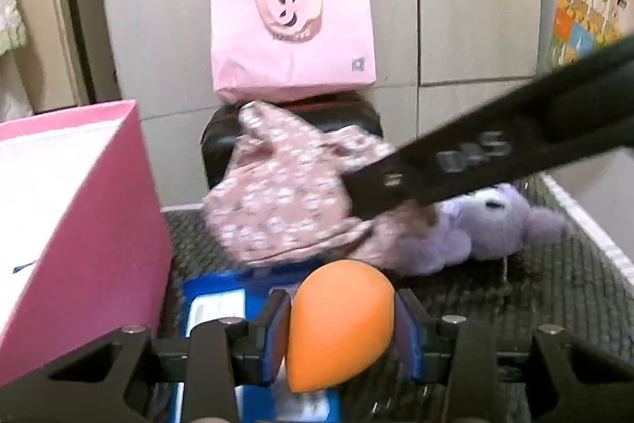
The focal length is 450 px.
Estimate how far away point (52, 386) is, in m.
0.062
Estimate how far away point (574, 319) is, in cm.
22.5
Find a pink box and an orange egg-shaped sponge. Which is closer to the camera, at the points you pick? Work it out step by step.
Pink box: at (58, 190), depth ≈ 25.4 cm
Orange egg-shaped sponge: at (343, 308), depth ≈ 13.1 cm
Comparison: 13.1 < 25.4
Answer: orange egg-shaped sponge
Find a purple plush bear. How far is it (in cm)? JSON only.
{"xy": [489, 224], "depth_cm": 25.1}
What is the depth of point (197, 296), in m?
0.240
